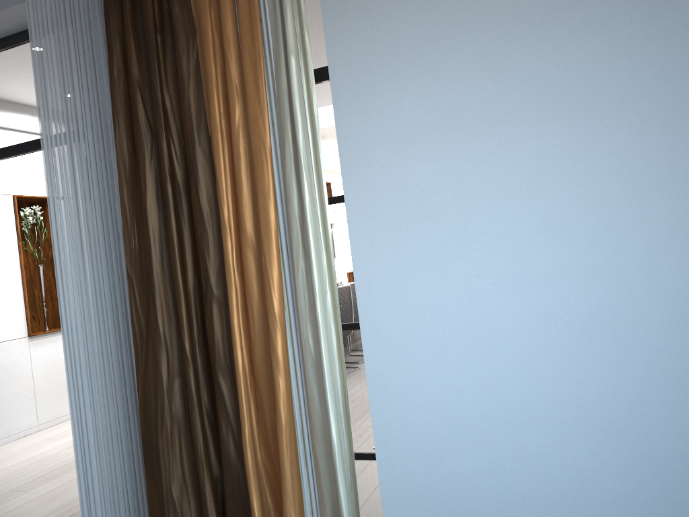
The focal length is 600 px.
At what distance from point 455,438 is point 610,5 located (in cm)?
147

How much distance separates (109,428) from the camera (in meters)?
2.53

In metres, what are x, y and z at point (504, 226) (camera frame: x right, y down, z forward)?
(0.52, -0.05, 1.96)

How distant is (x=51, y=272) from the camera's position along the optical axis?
651 centimetres

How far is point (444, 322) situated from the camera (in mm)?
2038

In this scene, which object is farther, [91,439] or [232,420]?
[91,439]

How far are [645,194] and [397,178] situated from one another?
0.78 meters

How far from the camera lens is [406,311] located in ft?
6.84

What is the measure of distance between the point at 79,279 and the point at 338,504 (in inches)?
57.0

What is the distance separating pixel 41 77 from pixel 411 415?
2.13m

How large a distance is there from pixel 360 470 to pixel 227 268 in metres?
0.98

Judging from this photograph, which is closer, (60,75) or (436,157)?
(436,157)

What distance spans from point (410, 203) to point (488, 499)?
1028 millimetres

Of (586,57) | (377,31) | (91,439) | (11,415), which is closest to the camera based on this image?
(586,57)

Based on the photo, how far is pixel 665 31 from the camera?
1.77 metres

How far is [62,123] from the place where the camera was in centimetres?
259

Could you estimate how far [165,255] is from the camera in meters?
2.30

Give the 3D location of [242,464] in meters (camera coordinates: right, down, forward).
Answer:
(-0.38, 0.82, 2.22)

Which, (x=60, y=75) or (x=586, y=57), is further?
(x=60, y=75)

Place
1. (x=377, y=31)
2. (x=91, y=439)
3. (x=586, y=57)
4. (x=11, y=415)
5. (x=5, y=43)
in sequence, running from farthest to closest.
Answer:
(x=11, y=415)
(x=5, y=43)
(x=91, y=439)
(x=377, y=31)
(x=586, y=57)

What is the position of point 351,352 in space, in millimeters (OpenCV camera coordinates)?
(28, 441, 2403)

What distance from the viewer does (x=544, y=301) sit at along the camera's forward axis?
1.92 meters

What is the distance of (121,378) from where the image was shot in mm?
2517
